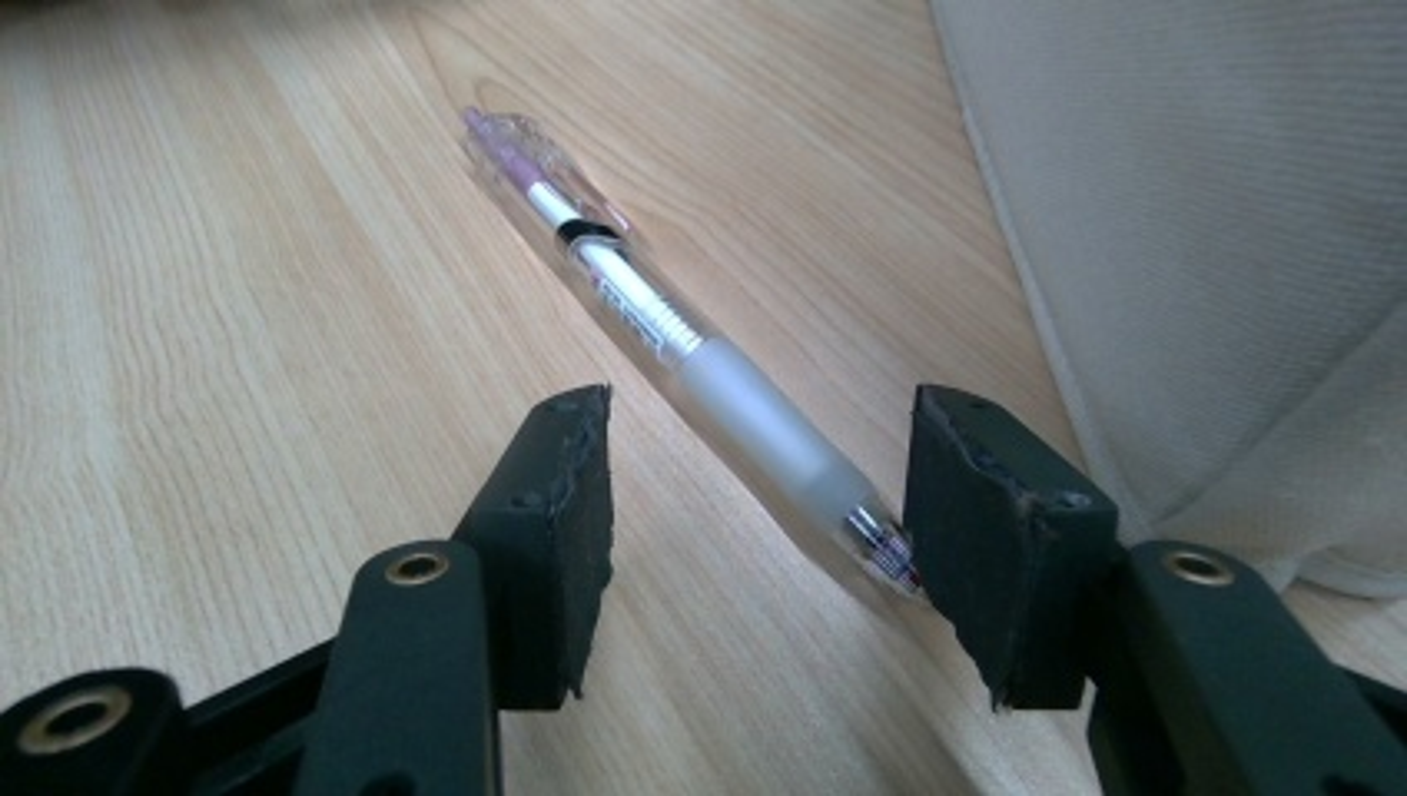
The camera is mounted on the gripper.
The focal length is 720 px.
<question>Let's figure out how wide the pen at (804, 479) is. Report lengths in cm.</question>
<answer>1.5 cm</answer>
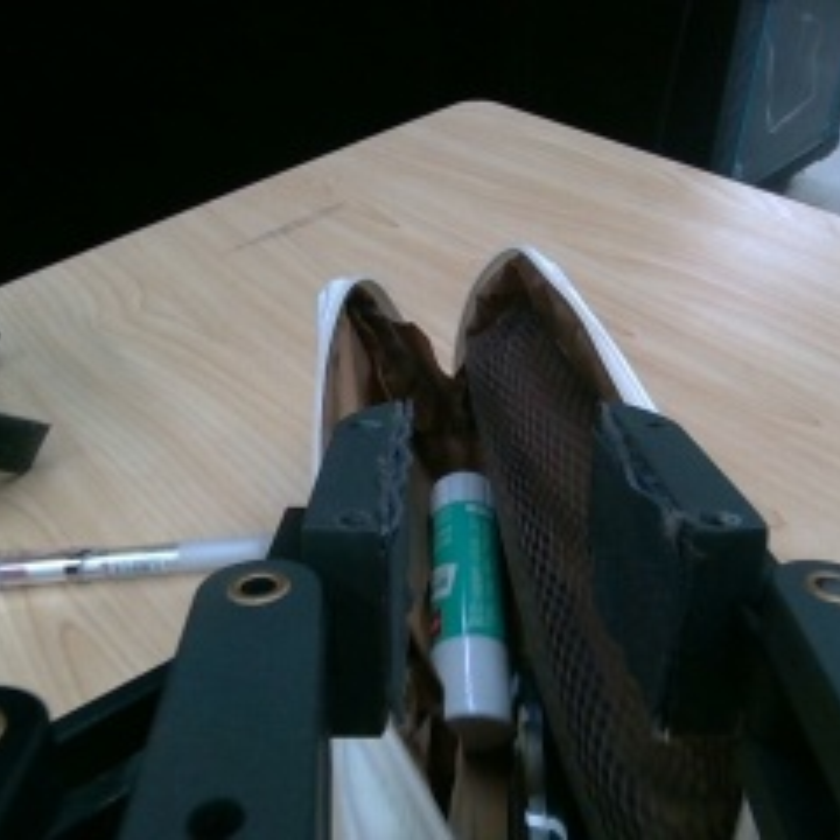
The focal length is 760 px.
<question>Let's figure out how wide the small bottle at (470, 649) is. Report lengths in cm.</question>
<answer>2.2 cm</answer>
